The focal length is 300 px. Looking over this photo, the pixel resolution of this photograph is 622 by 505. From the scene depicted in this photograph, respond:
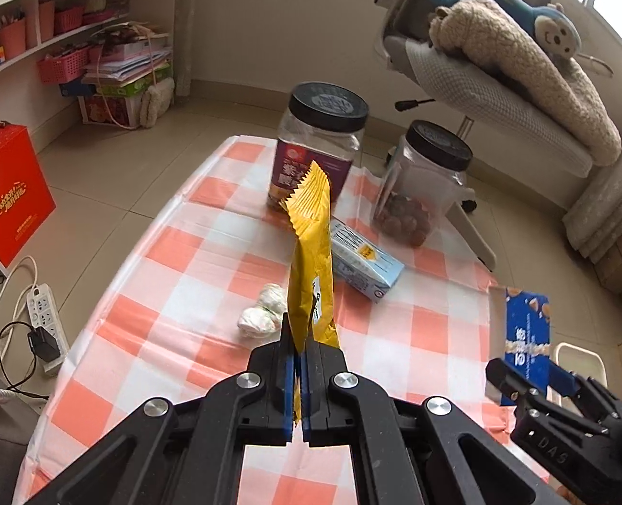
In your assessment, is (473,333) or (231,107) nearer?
(473,333)

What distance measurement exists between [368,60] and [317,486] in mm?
1235

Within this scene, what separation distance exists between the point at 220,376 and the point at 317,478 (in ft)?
0.45

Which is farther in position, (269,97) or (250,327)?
(269,97)

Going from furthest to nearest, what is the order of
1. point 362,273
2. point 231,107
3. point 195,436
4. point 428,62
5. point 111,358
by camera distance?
point 231,107, point 428,62, point 362,273, point 111,358, point 195,436

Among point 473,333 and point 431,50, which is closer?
point 473,333

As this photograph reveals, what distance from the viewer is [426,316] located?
0.35 m

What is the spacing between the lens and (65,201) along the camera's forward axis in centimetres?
65.0

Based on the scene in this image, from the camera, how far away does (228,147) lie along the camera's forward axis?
486mm

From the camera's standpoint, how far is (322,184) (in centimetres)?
11.2

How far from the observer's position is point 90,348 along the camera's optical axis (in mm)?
230

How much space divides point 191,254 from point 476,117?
45.0 cm

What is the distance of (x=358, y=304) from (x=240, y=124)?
0.96 m

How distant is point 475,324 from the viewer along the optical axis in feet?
1.17

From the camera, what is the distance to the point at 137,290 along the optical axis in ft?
0.94

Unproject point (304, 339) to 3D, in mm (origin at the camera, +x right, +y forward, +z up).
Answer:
(-2, 92, -28)

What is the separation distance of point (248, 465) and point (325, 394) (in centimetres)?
20.6

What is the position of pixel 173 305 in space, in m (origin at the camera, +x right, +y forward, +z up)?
(-0.146, 0.289, -0.057)

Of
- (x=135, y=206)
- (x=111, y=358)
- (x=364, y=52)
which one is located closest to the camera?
(x=111, y=358)

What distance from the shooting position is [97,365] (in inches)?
8.78

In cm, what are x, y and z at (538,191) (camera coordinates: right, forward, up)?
(118.7, 117.2, 30.8)

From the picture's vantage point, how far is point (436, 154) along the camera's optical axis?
0.32 m

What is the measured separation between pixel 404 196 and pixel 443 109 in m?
0.96
